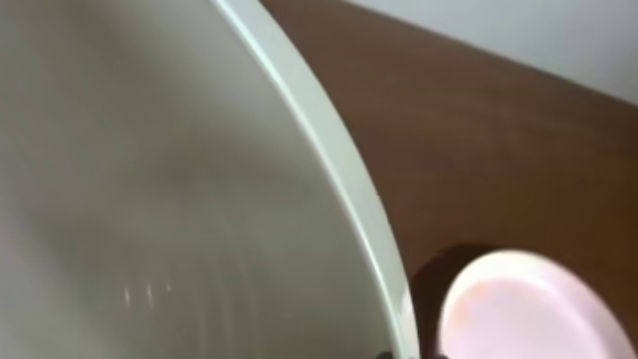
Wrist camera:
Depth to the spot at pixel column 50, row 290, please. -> approximately 15.2 cm
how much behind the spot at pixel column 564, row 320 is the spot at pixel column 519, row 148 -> approximately 12.4 cm
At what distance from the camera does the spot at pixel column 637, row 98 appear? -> approximately 70.5 cm
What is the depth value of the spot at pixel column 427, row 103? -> approximately 53.1 cm
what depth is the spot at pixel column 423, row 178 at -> approximately 47.1 cm
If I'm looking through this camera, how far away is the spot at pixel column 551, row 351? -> approximately 40.7 cm
